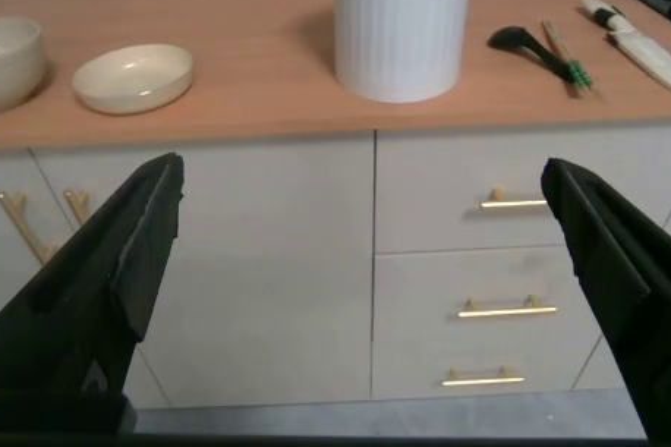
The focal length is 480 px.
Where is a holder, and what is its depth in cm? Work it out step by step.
Position in the image: (402, 5)
Endpoints: (334, 10), (466, 10)
Span in the image = 466 - 334 = 132 px
Real span: about 11.9 cm
Distance = focal length * real span / span in the image = 480 * 11.9 / 132 = 43.3 cm
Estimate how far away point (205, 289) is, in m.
0.623
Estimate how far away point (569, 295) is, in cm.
65.3
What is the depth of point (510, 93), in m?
0.460
